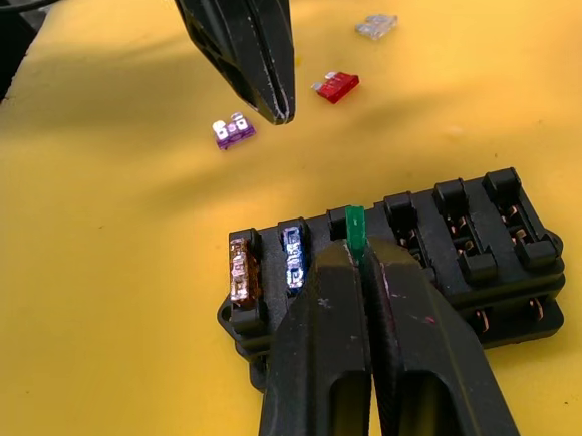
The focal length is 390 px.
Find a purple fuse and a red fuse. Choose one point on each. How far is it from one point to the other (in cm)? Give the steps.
Purple fuse: at (239, 128), depth ≈ 19.0 cm
Red fuse: at (339, 83), depth ≈ 19.4 cm
Offset across the image ≈ 5.4 cm
Depth offset = 19.4 - 19.0 = 0.4 cm
Total distance = √(offset across the image² + depth offset²) = √(5.4² + 0.4²) = 5.4 cm
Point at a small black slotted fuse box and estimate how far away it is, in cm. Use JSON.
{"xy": [480, 243], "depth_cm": 11.1}
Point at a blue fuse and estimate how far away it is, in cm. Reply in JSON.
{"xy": [293, 243], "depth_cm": 11.7}
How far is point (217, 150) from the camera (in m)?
0.19
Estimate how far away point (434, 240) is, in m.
0.12
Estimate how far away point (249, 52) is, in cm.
12.4
